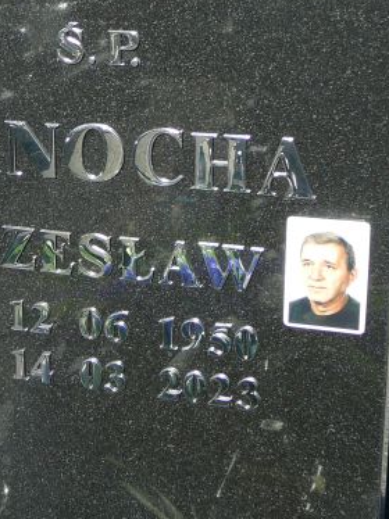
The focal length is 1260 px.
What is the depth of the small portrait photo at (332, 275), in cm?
141.5
